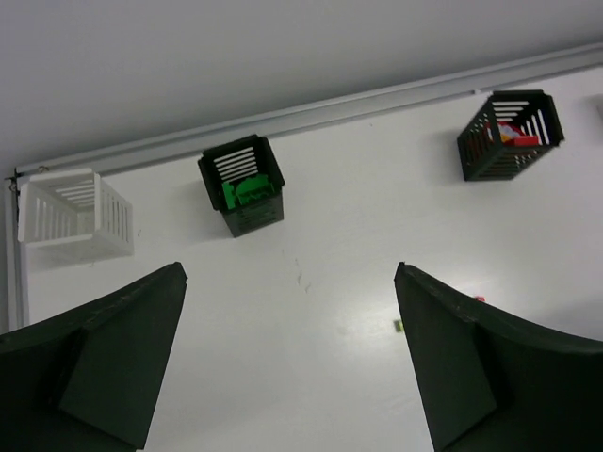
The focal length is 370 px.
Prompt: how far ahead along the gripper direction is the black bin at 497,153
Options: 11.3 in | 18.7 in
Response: 11.3 in

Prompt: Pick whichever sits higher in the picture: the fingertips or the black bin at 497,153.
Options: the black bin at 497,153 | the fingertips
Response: the black bin at 497,153

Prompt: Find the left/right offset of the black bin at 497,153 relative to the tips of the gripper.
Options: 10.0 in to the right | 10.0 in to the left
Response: 10.0 in to the right

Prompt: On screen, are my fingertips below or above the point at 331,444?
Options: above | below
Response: above

